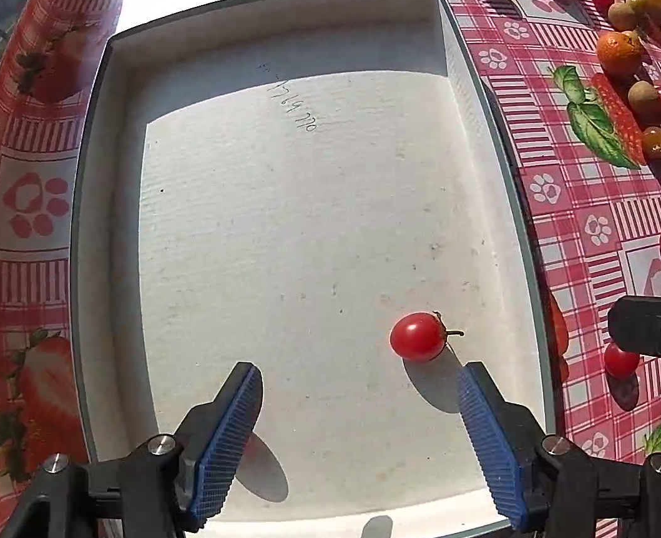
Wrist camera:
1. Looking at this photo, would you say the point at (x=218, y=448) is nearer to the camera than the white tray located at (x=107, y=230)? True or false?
True.
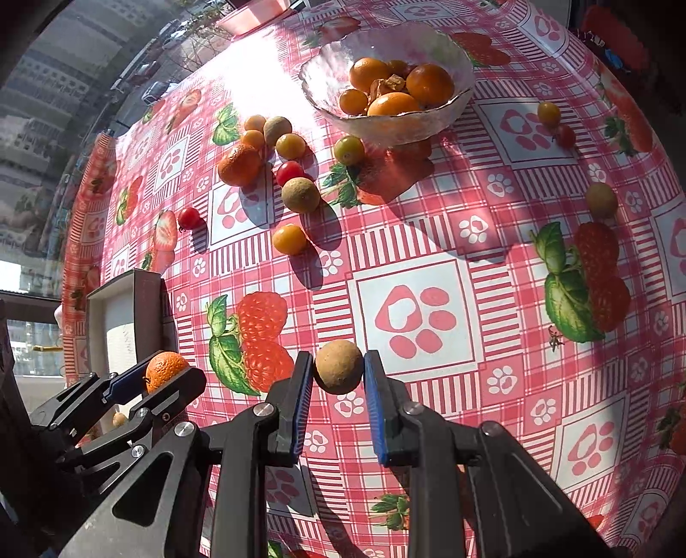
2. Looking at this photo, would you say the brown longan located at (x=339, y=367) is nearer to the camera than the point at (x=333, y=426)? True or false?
True.
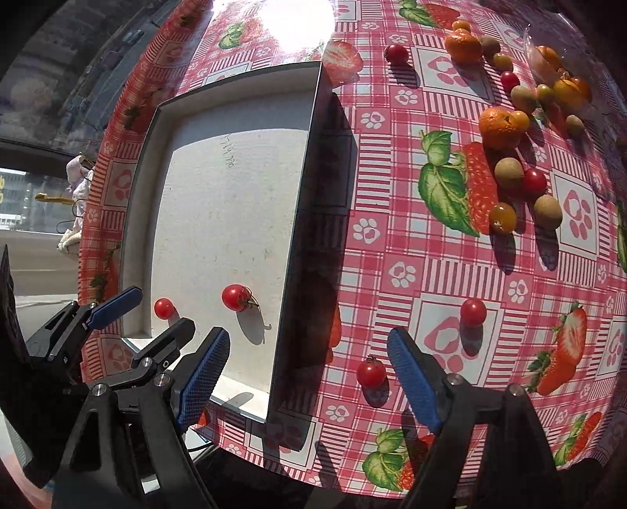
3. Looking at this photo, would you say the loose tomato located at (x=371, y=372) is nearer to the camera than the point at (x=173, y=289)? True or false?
True.
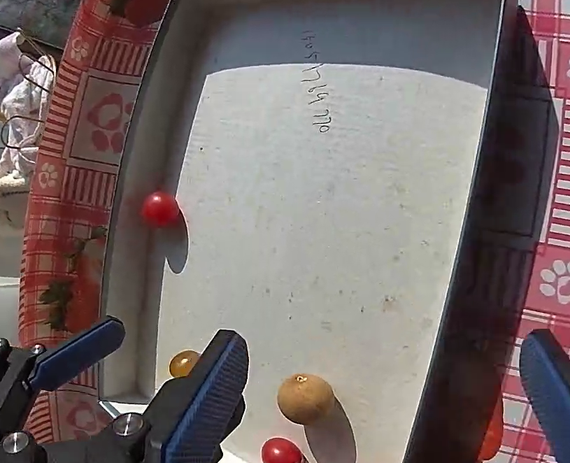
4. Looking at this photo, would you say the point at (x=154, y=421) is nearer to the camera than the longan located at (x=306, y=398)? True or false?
True.
